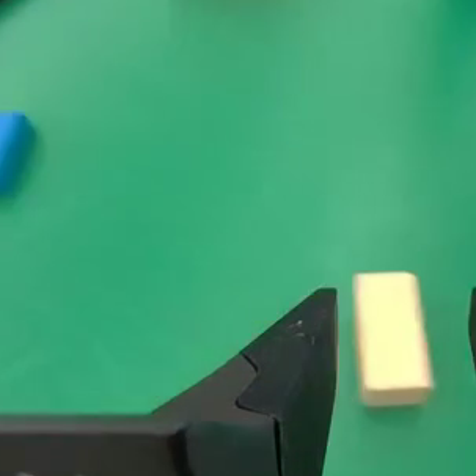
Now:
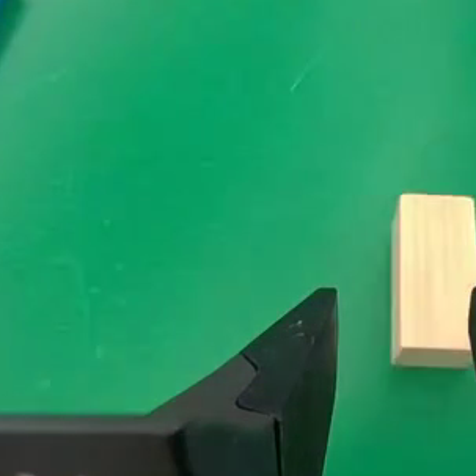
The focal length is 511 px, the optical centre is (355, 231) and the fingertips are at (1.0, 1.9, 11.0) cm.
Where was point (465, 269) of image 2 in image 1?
[413, 326]
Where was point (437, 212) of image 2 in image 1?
[386, 285]
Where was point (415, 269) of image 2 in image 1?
[373, 327]
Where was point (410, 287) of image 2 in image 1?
[371, 343]
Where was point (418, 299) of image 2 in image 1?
[378, 351]
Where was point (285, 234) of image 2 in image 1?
[268, 312]
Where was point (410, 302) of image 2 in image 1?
[373, 354]
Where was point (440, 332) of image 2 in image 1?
[400, 375]
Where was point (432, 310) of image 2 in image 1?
[390, 357]
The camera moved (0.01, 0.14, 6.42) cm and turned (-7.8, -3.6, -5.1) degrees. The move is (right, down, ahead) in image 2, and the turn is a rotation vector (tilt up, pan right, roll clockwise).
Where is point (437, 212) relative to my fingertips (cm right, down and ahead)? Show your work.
Same point in image 1: (386, 285)
Lens distortion: small
Without the rotation = (386, 285) rotated by (7.8, 3.6, 5.1) degrees = (416, 219)
Parallax in x = 416 - 437 = -21 px
Pixels from centre = 416 - 355 = 61 px
Depth = (focal length * move right - pixels from centre * move ahead) / parallax = (511 * 0.01 - 61 * 6.42) / (-21) = (5.11 - 391.62) / (-21) = -386.51 / (-21) = 18.4 cm
Right of the camera = (x - centre x) * depth / focal length = (437 - 355) * 18.4 / 511 = 3.0 cm
Down from the camera = (y - centre y) * depth / focal length = (212 - 231) * 18.4 / 511 = -0.7 cm
From the fingertips = (right, down, depth) - fingertips = (3.0, -0.7, 18.4) - (1.0, 1.9, 11.0) = (2.0, -2.6, 7.4) cm
Is that point where the fingertips would close? no
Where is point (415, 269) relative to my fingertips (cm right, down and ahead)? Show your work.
Same point in image 1: (373, 327)
Lens distortion: small
Without the rotation = (373, 327) rotated by (7.8, 3.6, 5.1) degrees = (399, 259)
Parallax in x = 399 - 415 = -16 px
Pixels from centre = 399 - 355 = 44 px
Depth = (focal length * move right - pixels from centre * move ahead) / parallax = (511 * 0.01 - 44 * 6.42) / (-16) = (5.11 - 282.48) / (-16) = -277.37 / (-16) = 17.3 cm
Right of the camera = (x - centre x) * depth / focal length = (415 - 355) * 17.3 / 511 = 2.0 cm
Down from the camera = (y - centre y) * depth / focal length = (269 - 231) * 17.3 / 511 = 1.3 cm
From the fingertips = (right, down, depth) - fingertips = (2.0, 1.3, 17.3) - (1.0, 1.9, 11.0) = (1.0, -0.6, 6.3) cm
Is that point where the fingertips would close? no
